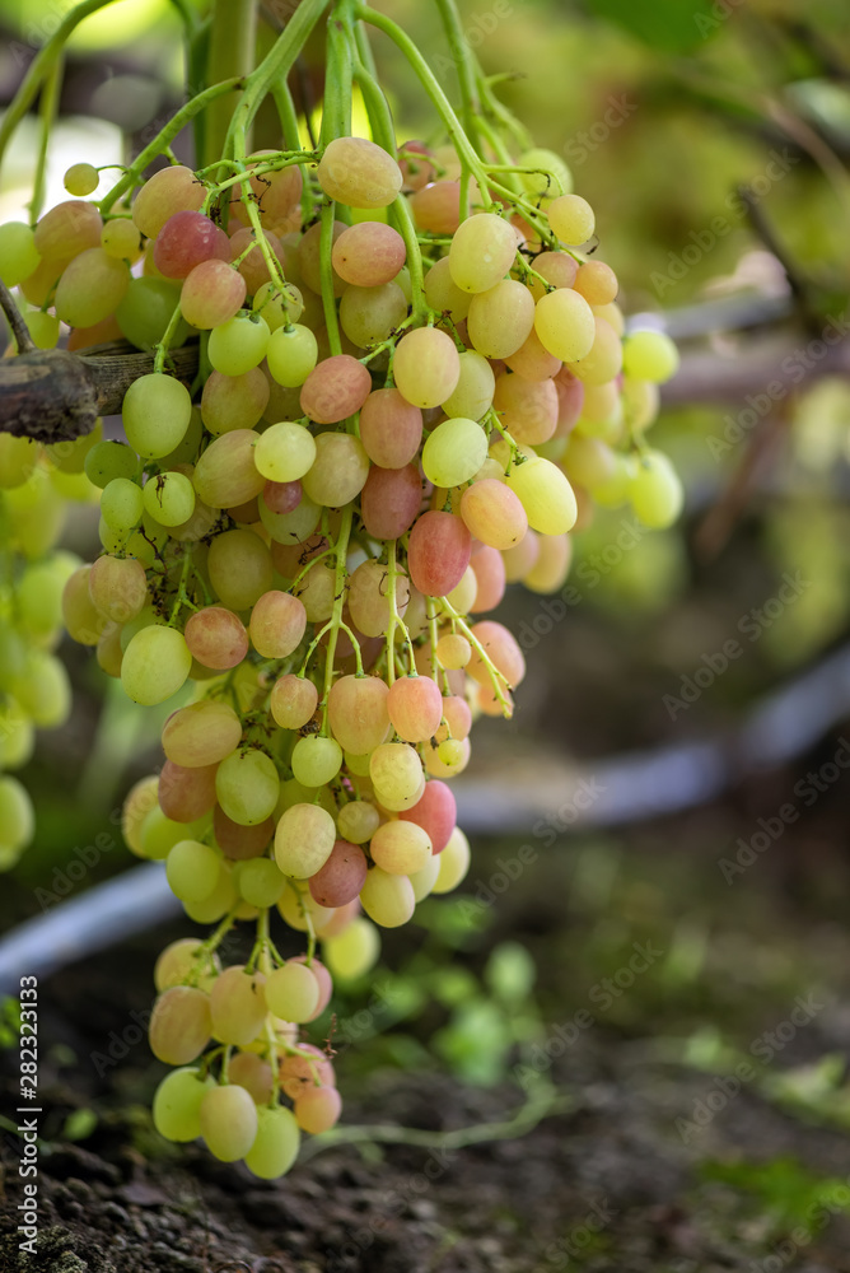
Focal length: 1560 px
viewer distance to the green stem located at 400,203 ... 16.8 inches
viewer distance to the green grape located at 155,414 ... 16.2 inches
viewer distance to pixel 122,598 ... 16.6 inches
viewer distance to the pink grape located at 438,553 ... 16.4 inches
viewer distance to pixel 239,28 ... 19.1 inches
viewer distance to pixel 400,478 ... 16.6 inches
